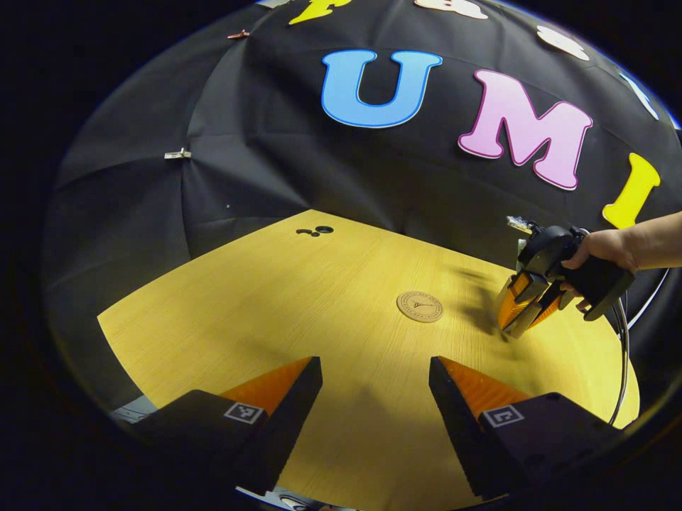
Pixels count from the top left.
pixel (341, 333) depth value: 11.9 in.
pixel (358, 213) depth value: 27.9 in.
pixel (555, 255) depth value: 7.9 in.
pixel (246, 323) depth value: 11.6 in.
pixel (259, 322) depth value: 11.9 in.
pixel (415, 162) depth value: 21.3 in.
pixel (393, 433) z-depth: 6.4 in.
